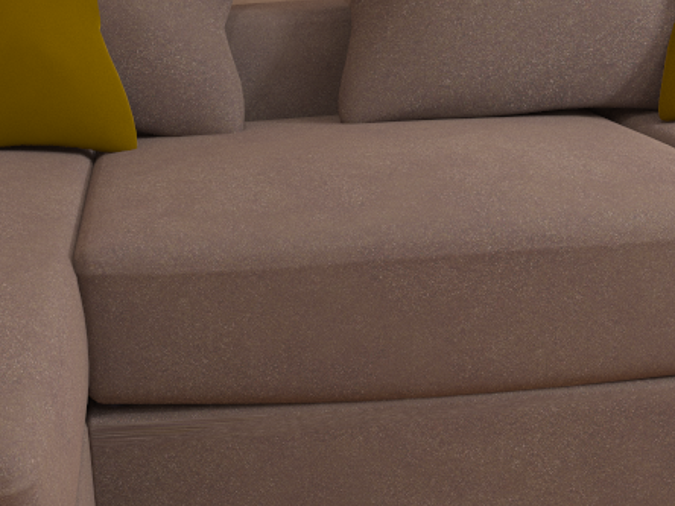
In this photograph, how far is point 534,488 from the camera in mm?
2016

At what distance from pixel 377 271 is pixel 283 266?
0.43 ft

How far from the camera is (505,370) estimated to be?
1952 millimetres

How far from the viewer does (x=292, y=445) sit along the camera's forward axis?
195 cm

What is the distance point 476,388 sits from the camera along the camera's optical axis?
1.96m

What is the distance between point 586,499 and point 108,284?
2.50 feet

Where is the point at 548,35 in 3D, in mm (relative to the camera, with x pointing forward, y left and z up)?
(2563, -387, 405)

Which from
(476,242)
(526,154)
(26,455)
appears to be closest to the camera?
(26,455)

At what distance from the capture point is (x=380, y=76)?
2.60m

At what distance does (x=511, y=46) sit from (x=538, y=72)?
0.07 meters

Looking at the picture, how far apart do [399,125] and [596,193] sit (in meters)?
0.61

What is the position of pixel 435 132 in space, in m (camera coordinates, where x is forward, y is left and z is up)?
(2.39, -0.17, 0.21)

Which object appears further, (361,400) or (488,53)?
(488,53)

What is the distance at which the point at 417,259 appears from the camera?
74.4 inches

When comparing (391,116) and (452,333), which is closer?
(452,333)

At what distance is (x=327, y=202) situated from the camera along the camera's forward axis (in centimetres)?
198

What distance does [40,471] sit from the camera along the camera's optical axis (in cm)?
128

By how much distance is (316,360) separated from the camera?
191 cm

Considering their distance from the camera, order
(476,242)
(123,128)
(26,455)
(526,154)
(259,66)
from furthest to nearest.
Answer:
(259,66), (123,128), (526,154), (476,242), (26,455)

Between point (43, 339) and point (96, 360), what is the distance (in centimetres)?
35

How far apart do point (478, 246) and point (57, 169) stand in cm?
83

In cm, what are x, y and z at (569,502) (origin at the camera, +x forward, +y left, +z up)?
(203, -33, -36)

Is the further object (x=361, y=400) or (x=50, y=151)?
(x=50, y=151)
